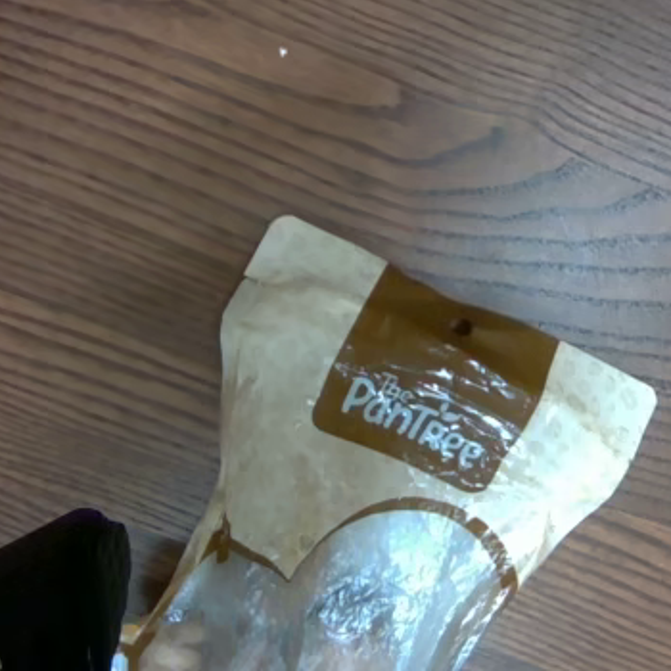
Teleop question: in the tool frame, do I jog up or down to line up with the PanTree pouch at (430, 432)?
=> down
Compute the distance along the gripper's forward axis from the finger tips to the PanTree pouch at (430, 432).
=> 10.8 cm
